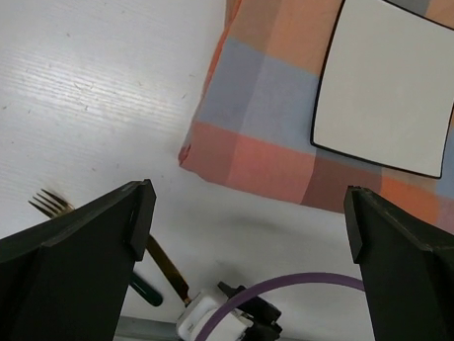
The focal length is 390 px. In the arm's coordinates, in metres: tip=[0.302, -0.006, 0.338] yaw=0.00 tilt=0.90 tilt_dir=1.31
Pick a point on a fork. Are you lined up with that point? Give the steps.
Fork: pixel (46, 202)
Going straight down, the gripper lands at: (172, 156)
Error right in the picture ≈ -0.135 m
Error up in the picture ≈ -0.050 m
Picture right, in the arm's axes = (cos(yaw), sin(yaw)) = (cos(0.00), sin(0.00)) = (1.000, 0.000)
Picture up, in the arm's axes = (-sin(yaw), cos(yaw)) = (0.000, 1.000)
Move = error right × picture right + error up × picture up = -0.135 × (1.000, 0.000) + (-0.050) × (0.000, 1.000) = (-0.135, -0.050) m
New position = tip + move = (0.302, -0.006) + (-0.135, -0.050) = (0.167, -0.056) m
Length of the move = √((-0.135)² + (-0.050)²) = 0.144 m
Lined up (within 0.02 m)? 0.144 ≥ 0.02, so no
